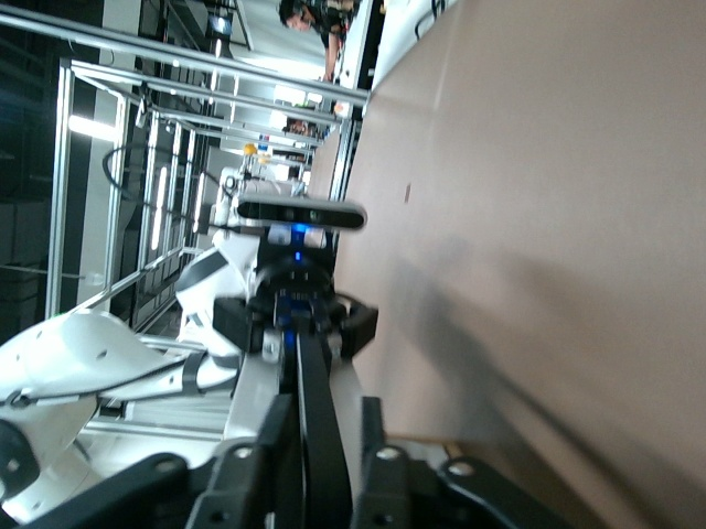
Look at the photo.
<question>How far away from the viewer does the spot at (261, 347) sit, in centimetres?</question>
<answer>25.2</answer>
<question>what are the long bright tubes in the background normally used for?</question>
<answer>lighting up the room</answer>
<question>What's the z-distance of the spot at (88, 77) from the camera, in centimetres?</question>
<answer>184.4</answer>
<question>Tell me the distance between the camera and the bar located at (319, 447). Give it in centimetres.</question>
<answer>13.1</answer>
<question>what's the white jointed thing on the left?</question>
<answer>a robot arm</answer>
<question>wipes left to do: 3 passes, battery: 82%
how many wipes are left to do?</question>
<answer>there are 3 passes left to do.</answer>
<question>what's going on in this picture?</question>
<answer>a wrist camera view shows a black gripper beside a plain tan surface, with a white robot arm, a metal frame and a person in the background.</answer>
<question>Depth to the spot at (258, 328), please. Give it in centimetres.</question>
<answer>25.6</answer>
